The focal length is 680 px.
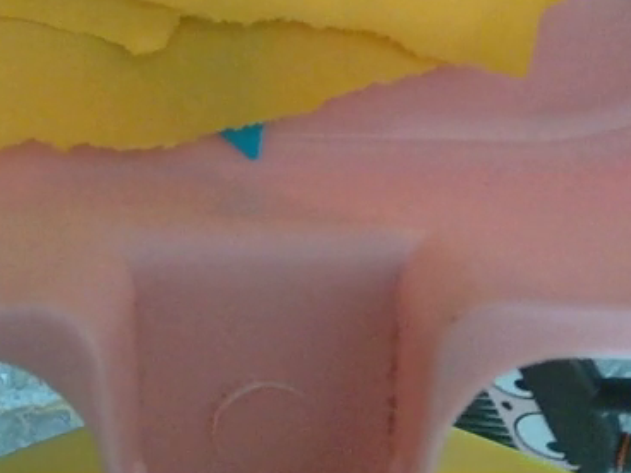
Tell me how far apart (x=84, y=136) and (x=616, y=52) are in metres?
0.06

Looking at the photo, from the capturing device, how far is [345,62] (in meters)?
0.07

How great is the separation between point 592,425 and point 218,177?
374 mm

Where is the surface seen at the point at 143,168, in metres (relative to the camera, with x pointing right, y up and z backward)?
(-0.018, 0.007, -0.068)

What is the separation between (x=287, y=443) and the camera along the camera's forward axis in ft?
0.20

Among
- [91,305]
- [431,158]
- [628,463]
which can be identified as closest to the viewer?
[91,305]

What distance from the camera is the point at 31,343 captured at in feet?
0.16

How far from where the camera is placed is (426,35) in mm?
69

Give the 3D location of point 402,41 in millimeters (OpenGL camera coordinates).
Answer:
(9, 20, -69)

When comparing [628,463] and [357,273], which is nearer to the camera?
[357,273]

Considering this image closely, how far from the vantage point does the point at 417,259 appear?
2.24 inches

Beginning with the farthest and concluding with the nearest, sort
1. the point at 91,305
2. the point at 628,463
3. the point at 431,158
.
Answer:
the point at 628,463, the point at 431,158, the point at 91,305

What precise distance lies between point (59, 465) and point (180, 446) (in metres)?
0.02

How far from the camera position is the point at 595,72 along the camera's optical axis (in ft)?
0.24

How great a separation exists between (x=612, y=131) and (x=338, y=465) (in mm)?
46

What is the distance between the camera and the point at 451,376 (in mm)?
52

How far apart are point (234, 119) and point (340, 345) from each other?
0.03 metres

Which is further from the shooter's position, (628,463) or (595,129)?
(628,463)

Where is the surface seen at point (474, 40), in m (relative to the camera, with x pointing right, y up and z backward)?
(0.016, 0.020, -0.070)

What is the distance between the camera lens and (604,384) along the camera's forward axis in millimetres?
385

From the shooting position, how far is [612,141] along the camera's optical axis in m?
0.07
